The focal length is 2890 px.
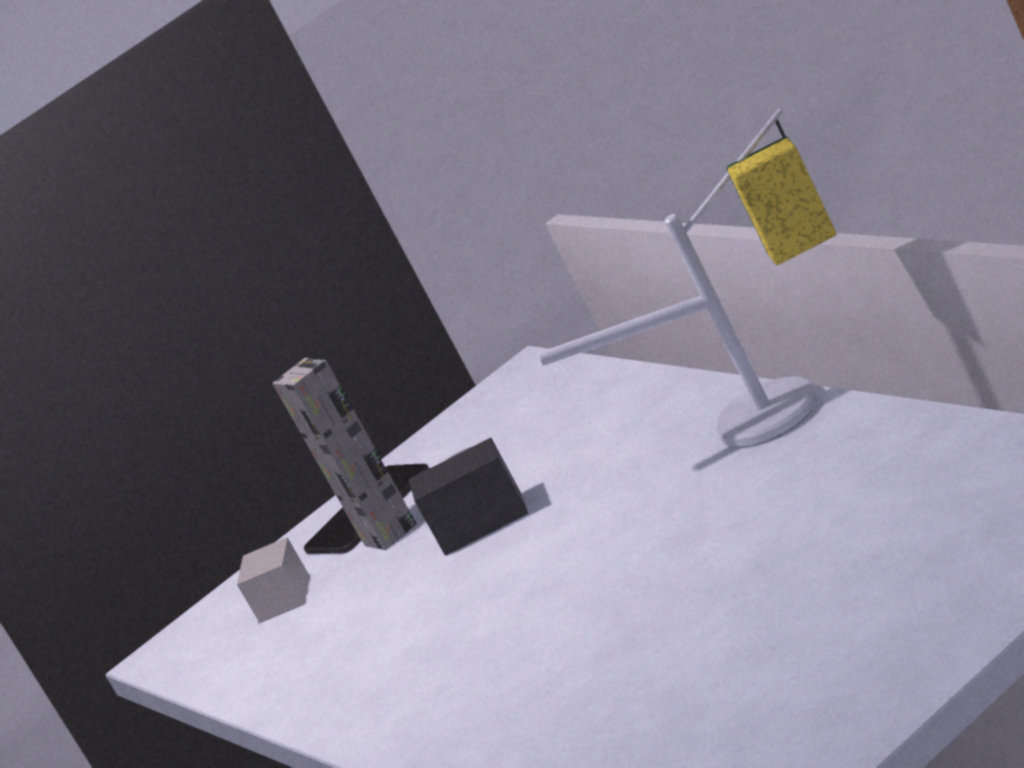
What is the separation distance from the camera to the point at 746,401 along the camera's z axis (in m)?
2.834

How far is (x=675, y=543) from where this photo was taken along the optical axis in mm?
2673

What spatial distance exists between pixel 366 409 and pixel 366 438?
446 millimetres

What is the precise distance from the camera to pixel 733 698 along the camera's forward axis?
7.825 feet

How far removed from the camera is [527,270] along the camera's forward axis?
540.3 cm

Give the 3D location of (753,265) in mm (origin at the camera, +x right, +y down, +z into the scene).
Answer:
(249, -122, 2979)

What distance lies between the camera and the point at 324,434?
2.905 meters

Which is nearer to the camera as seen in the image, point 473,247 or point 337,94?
point 473,247

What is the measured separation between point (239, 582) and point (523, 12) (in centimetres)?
415.6

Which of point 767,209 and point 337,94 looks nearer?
point 767,209

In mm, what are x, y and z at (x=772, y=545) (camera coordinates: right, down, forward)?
(233, 144, 2583)

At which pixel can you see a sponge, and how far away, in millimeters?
(781, 200), 2702 millimeters

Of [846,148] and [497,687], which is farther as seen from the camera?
[846,148]

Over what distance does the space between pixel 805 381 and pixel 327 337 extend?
73.0 centimetres

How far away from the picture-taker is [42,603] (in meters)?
3.176

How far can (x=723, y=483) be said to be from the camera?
2.735m

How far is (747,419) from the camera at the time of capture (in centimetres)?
279.8

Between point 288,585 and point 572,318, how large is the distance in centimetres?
222.0
